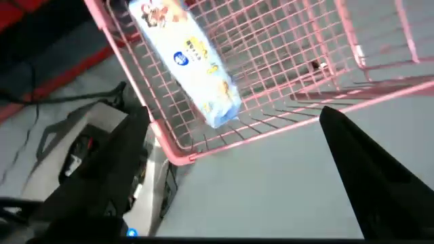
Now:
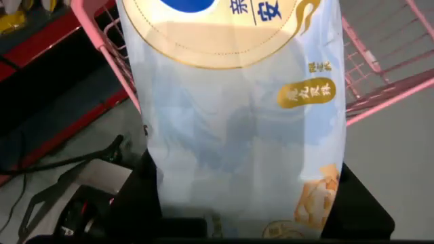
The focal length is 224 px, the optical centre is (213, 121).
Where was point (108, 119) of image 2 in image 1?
[112, 64]
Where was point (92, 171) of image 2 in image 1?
[97, 112]
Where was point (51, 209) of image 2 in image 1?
[63, 138]
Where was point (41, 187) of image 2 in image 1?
[52, 118]
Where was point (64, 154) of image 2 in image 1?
[71, 92]
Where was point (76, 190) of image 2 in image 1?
[83, 127]
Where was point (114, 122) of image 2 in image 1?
[118, 67]
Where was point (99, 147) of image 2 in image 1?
[104, 89]
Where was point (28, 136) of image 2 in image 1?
[38, 71]
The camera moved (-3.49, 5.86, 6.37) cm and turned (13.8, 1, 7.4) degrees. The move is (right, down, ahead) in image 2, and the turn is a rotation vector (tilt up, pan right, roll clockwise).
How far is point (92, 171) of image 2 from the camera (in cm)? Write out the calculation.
Match in image 1: (97, 112)
Lens distortion: small
Without the rotation = (97, 112) rotated by (-13.8, -1, -7.4) degrees = (92, 183)
Parallax in y = 183 − 171 = 12 px
Pixels from centre = 183 − 121 = 62 px
Depth = (focal length × move down − pixels from centre × move ahead) ÷ parallax = (224 × 5.86 − 62 × 6.37) ÷ 12 = (1312.64 − 394.94) ÷ 12 = 917.7 ÷ 12 = 76.5 cm
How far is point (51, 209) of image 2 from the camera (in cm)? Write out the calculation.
Match in image 1: (63, 138)
Lens distortion: small
Without the rotation = (63, 138) rotated by (-13.8, -1, -7.4) degrees = (55, 216)
Parallax in y = 216 − 209 = 7 px, too small to triangulate
Estimated depth ≈ 74.4 cm
